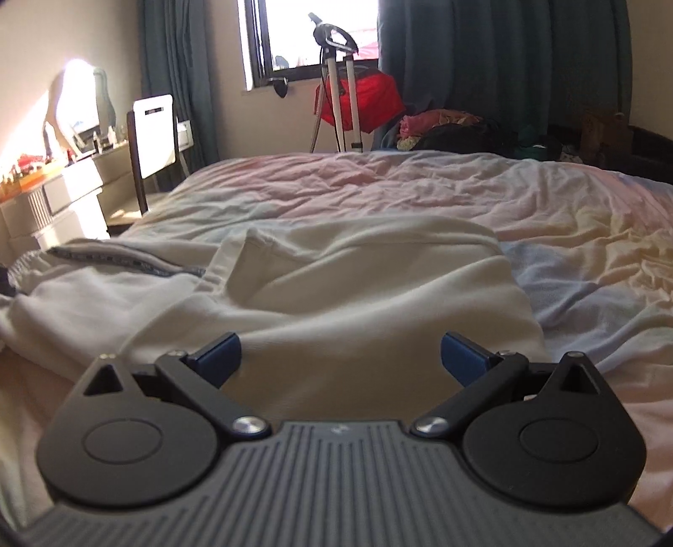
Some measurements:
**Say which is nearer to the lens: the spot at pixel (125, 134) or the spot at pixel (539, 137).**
The spot at pixel (539, 137).

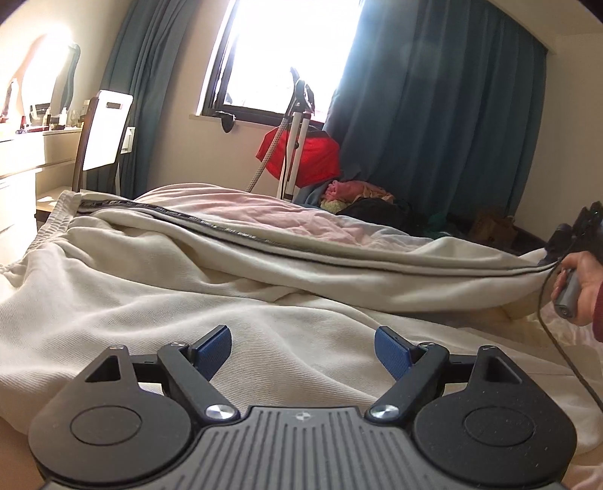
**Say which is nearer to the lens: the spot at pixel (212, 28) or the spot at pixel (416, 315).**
The spot at pixel (416, 315).

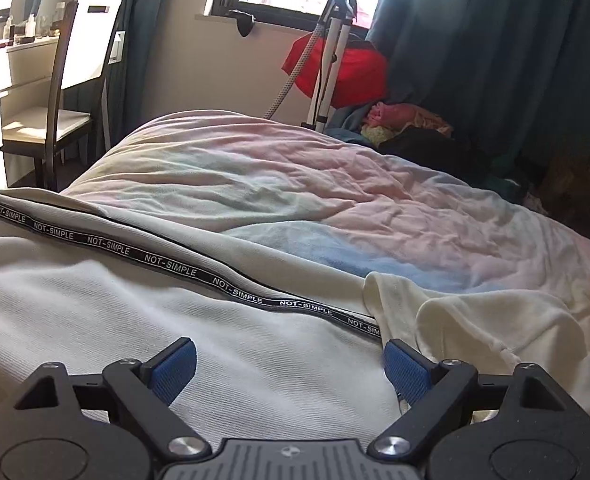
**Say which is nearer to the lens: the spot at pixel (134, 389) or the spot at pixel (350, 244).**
The spot at pixel (134, 389).

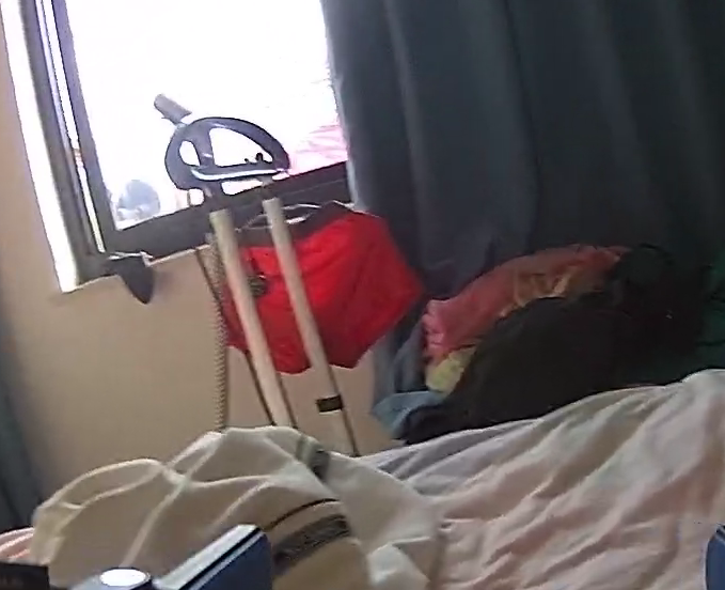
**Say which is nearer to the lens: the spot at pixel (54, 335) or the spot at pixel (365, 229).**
The spot at pixel (365, 229).

